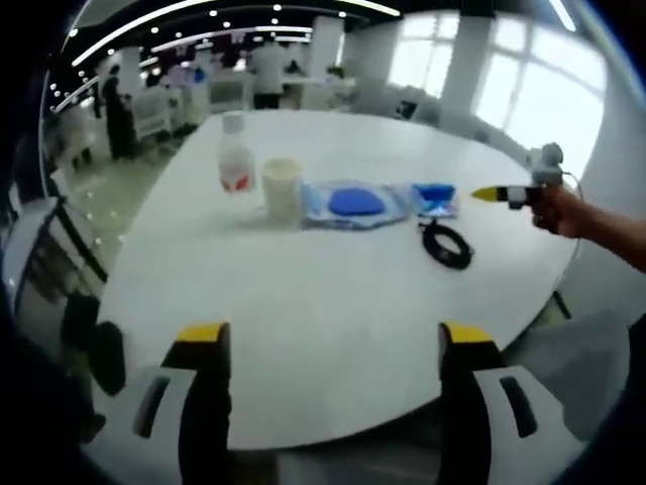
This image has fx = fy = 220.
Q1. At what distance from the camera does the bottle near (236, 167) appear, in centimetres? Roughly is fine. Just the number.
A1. 27

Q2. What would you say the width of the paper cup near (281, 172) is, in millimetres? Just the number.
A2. 59

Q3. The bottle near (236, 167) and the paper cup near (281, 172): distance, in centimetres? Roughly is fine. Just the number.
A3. 7

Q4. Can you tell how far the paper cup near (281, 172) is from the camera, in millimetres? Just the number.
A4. 319

